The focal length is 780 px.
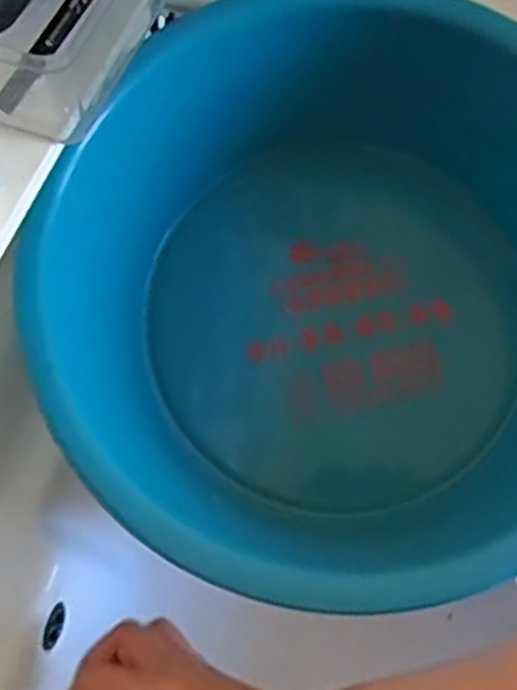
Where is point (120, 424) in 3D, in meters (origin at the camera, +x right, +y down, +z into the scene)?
(-0.080, 0.044, 0.464)

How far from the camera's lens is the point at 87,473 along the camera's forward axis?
0.423 m

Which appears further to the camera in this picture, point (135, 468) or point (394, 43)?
point (394, 43)

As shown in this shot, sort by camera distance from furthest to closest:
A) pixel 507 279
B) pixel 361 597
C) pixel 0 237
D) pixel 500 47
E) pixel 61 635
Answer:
pixel 507 279 > pixel 61 635 > pixel 500 47 > pixel 361 597 > pixel 0 237

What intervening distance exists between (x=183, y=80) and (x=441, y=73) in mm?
180

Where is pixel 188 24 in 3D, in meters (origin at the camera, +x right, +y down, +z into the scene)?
(-0.047, -0.214, 0.503)

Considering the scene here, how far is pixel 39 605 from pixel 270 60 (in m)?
0.395

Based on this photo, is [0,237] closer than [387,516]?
Yes

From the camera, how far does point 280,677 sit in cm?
56.8

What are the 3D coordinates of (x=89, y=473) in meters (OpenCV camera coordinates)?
(-0.088, 0.065, 0.423)

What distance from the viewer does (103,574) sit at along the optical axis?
1.843ft

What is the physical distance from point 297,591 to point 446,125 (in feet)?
1.131

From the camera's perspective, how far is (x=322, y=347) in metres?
0.569

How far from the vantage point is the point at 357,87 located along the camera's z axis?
0.561 m

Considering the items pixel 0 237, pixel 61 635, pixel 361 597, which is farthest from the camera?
pixel 61 635

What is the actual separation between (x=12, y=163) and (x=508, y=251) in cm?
38.8

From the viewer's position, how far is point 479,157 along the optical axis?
56.2 cm

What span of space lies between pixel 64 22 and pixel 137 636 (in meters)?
0.335

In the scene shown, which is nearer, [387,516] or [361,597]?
[361,597]

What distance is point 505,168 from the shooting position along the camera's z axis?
0.551 m

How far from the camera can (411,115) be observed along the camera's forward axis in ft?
1.875

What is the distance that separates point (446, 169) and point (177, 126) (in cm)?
21.2

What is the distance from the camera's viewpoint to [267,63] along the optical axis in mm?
538
